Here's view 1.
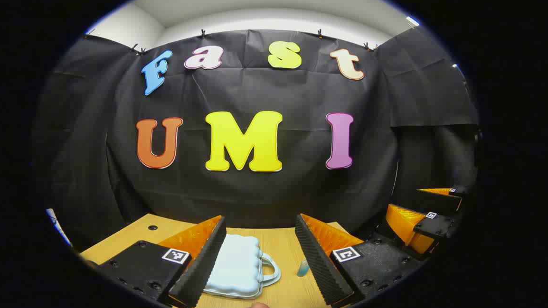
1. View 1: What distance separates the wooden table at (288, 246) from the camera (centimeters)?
51.7 cm.
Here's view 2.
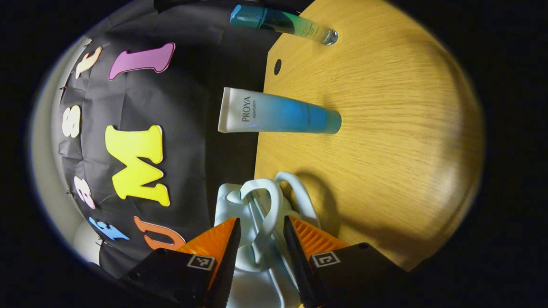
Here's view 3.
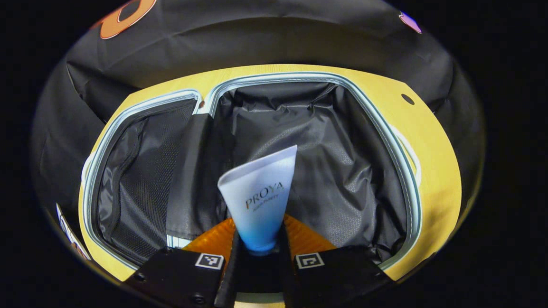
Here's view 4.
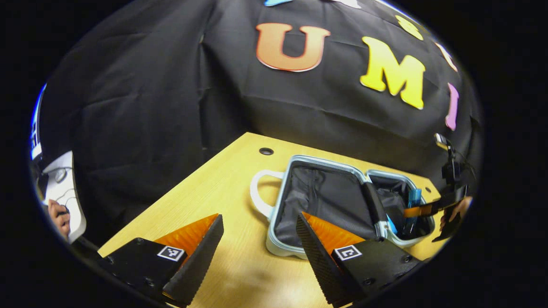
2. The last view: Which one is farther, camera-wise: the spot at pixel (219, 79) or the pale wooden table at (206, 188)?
The spot at pixel (219, 79).
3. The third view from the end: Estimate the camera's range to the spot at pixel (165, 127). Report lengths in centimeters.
39.5 cm.
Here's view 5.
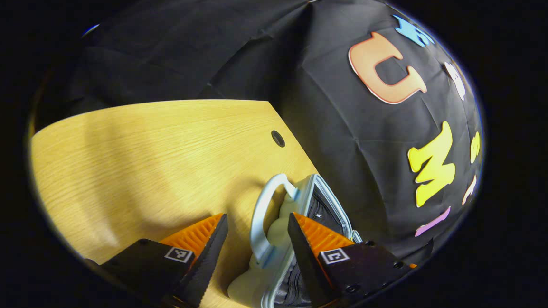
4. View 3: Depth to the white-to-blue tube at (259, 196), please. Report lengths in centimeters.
8.1 cm.
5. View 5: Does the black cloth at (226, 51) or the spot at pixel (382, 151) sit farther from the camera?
The spot at pixel (382, 151).
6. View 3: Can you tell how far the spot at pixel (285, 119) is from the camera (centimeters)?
22.5 cm.
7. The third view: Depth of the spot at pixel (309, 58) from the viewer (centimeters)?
33.0 cm.
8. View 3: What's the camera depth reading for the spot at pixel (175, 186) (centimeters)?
11.0 cm.
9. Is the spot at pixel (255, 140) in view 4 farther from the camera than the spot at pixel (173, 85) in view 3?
Yes.
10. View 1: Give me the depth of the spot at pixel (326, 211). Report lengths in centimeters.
68.7 cm.
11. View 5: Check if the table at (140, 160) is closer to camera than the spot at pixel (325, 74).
Yes.
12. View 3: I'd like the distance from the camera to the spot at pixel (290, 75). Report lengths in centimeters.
20.0 cm.
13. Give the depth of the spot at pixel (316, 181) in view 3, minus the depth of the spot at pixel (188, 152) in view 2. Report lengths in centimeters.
-25.8 cm.
